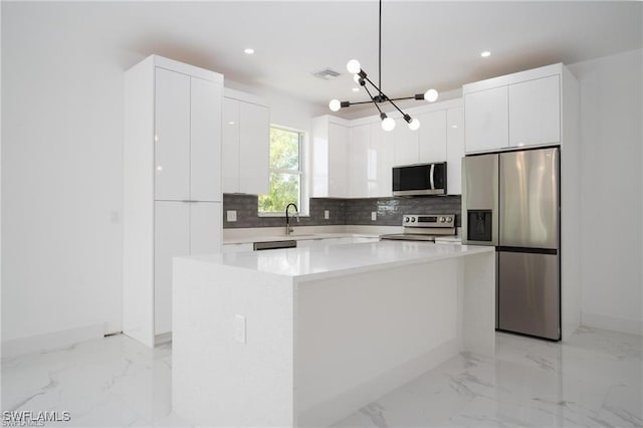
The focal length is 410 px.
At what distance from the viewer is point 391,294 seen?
265cm

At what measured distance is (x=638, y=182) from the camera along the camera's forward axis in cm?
382

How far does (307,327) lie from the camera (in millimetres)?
2133

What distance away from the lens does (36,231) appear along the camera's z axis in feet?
10.8

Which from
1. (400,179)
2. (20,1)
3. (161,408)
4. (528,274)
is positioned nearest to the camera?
(161,408)

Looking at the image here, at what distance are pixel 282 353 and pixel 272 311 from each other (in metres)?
0.17

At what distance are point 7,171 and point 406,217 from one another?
4.10 metres

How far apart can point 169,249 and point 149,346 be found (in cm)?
80

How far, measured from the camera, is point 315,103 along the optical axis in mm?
5641

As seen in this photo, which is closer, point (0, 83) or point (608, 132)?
point (0, 83)

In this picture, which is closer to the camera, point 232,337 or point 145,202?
point 232,337

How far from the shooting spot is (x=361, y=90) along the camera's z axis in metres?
4.98

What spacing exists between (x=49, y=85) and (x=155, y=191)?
120cm

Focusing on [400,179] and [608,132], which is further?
[400,179]

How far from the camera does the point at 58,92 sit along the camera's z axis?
3.42m

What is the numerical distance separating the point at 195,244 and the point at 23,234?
129 centimetres

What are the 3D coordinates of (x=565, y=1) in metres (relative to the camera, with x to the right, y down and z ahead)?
(1.73, -1.51, 2.94)

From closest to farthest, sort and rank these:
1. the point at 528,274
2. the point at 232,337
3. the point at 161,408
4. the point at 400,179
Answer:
the point at 232,337
the point at 161,408
the point at 528,274
the point at 400,179

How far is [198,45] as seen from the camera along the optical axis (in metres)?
3.70

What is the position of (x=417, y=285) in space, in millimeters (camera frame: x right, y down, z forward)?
(666, 499, 2877)

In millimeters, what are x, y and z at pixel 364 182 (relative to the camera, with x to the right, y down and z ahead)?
(567, -420, 5500)

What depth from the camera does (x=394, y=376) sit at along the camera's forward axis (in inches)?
104

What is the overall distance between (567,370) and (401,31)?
2873 mm
